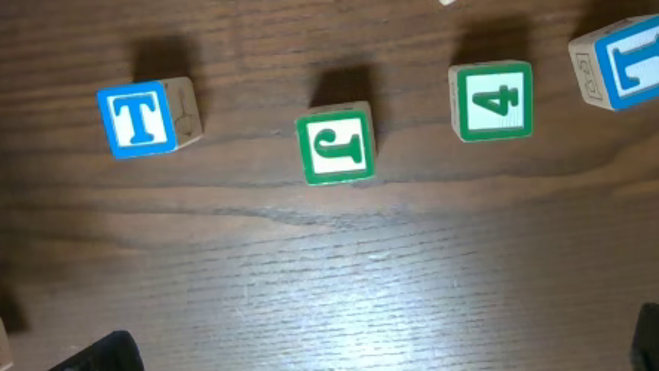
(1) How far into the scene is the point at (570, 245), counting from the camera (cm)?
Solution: Around 23 cm.
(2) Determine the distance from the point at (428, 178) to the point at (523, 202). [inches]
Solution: Around 2 in.
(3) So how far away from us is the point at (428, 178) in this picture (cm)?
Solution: Roughly 23 cm from the viewpoint.
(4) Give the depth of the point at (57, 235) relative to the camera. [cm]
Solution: I'd estimate 27 cm.
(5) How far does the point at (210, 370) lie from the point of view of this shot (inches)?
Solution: 11 in or so.
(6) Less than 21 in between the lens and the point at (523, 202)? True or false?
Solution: True
